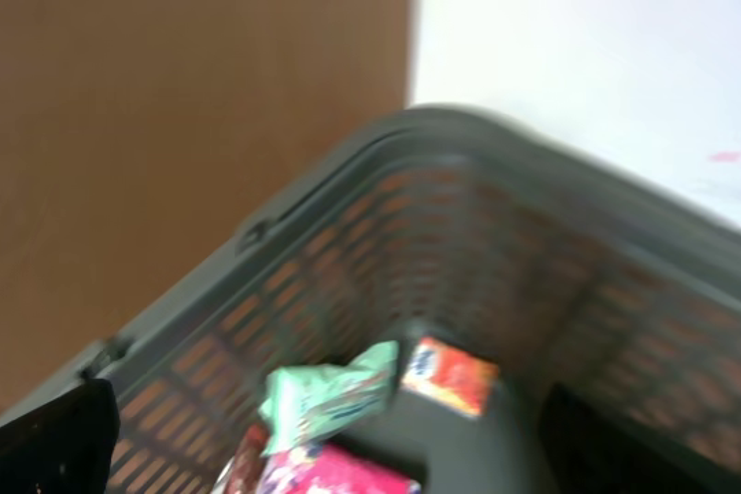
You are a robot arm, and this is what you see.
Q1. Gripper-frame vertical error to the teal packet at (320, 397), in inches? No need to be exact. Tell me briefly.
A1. You'd move 8 inches down.

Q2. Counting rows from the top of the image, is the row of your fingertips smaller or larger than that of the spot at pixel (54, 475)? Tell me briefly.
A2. The row number is smaller for the fingertips.

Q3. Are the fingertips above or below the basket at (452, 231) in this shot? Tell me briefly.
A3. In the shot, the fingertips are below the basket at (452, 231).

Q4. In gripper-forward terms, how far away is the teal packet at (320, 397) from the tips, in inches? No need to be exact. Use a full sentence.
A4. The approach depth from the fingertips to the teal packet at (320, 397) is about 8 inches.

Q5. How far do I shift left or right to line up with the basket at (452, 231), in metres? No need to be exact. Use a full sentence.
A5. Lining my fingers up with the basket at (452, 231) takes a sideways move of 0.10 metres right.

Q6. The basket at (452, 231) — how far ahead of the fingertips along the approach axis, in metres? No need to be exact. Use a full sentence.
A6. The axial distance from the jaws to the basket at (452, 231) is 0.25 metres.

